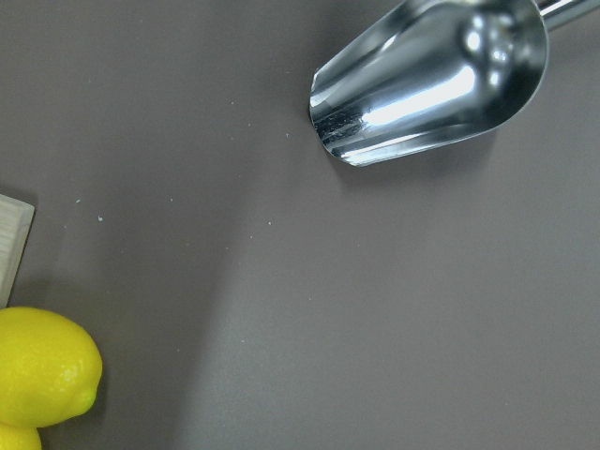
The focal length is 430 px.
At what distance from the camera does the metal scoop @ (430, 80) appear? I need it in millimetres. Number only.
285
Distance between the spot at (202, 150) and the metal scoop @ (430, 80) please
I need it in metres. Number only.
0.162
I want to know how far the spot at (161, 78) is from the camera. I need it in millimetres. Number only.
302
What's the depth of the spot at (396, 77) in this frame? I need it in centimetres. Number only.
28.5
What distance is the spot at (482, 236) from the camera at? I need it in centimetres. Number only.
31.2
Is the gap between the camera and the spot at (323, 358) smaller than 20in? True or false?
true
